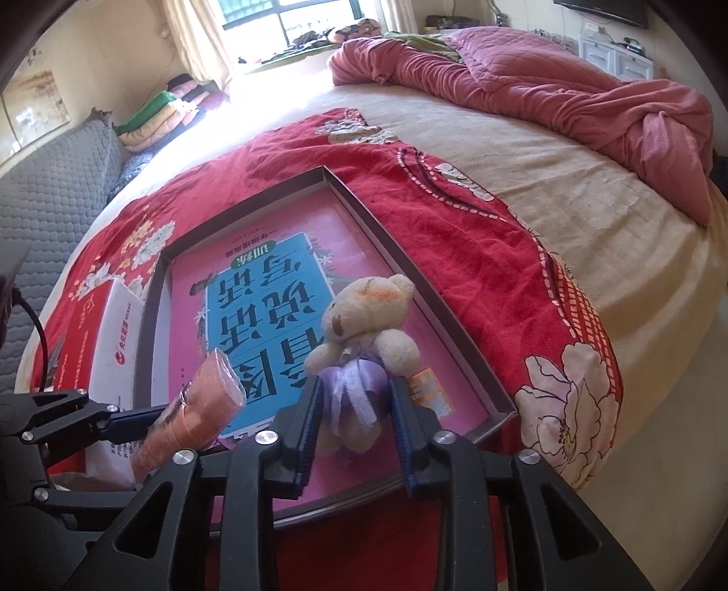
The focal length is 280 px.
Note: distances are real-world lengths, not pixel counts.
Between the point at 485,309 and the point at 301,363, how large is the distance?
0.407 feet

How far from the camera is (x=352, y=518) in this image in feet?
0.39

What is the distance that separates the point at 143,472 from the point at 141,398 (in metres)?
0.08

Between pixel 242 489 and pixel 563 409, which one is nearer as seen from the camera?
pixel 242 489

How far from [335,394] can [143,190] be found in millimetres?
992

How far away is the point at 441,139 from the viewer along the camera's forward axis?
347mm

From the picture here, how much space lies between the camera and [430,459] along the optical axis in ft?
0.24

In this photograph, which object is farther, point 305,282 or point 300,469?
point 305,282

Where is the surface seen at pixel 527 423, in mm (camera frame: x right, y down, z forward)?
(87, 58, 118)

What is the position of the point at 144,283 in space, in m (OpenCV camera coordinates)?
(-0.283, -0.036, 0.291)

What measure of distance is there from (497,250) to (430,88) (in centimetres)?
60.3

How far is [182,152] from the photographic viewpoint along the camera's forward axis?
0.82 m

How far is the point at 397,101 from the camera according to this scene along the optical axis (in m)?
0.53

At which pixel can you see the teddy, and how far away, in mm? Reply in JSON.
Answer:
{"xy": [364, 318], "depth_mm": 137}

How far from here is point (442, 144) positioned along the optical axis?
0.33 meters

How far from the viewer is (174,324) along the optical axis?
23.4 centimetres

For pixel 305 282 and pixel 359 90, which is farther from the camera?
pixel 359 90

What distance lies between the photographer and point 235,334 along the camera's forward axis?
20.7 cm
